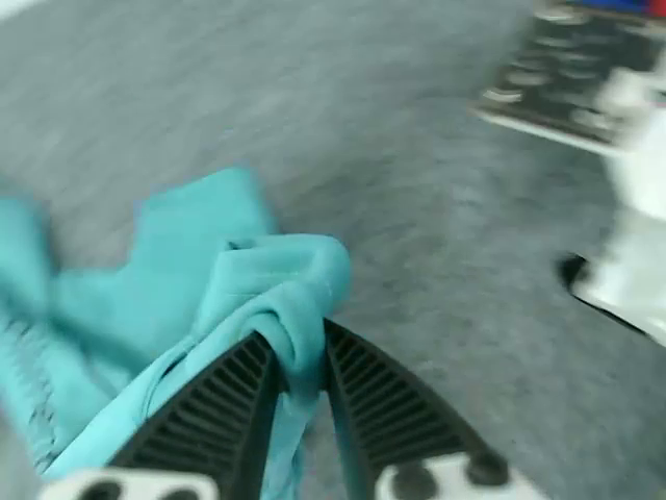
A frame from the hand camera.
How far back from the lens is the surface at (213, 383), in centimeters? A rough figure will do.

10 cm

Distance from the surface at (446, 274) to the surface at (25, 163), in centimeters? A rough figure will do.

30 cm

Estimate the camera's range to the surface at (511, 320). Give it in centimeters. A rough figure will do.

30 cm

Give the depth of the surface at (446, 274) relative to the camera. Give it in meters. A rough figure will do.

0.31 m

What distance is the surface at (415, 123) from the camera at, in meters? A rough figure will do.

0.33 m

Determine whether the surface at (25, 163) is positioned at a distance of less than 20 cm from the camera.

no

